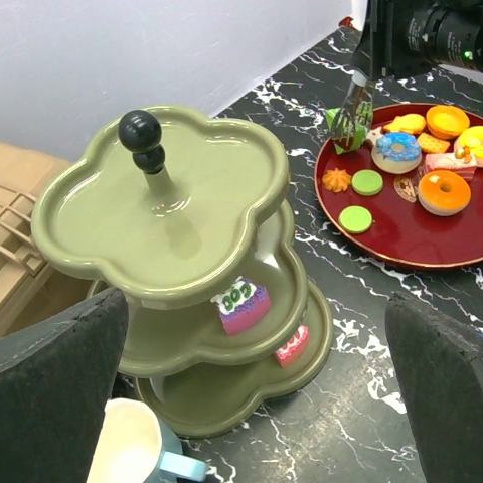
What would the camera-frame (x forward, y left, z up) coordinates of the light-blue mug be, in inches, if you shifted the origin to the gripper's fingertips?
(8.8, 4.0, -6.5)
